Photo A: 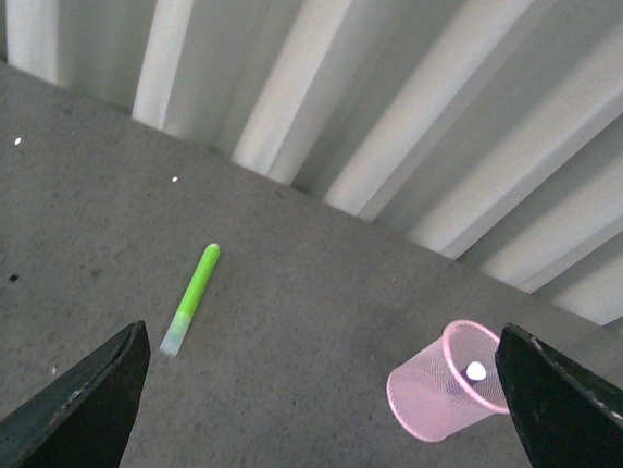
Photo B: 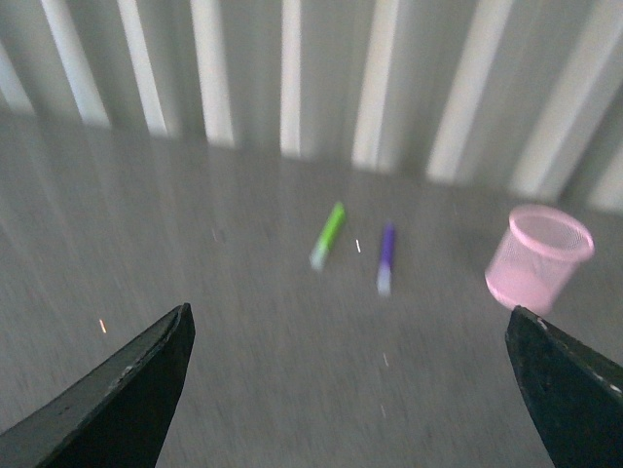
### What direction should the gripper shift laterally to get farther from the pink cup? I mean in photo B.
left

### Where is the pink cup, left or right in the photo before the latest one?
right

